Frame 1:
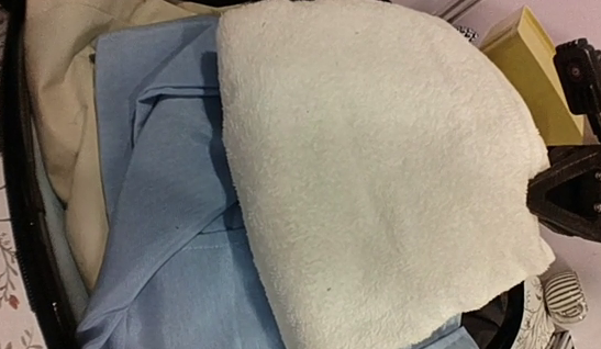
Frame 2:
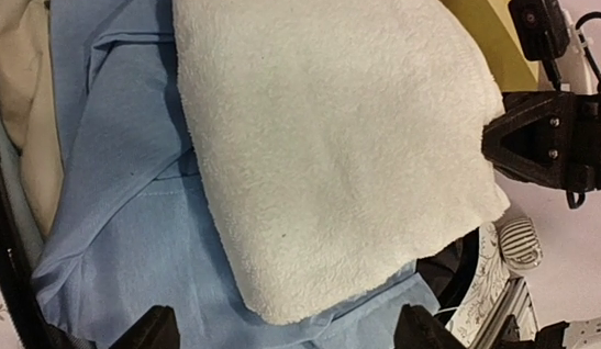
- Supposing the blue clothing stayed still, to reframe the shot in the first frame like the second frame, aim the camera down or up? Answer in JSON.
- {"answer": "down"}
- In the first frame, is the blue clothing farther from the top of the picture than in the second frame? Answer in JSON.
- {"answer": "yes"}
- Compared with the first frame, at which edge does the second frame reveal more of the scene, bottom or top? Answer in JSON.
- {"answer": "bottom"}
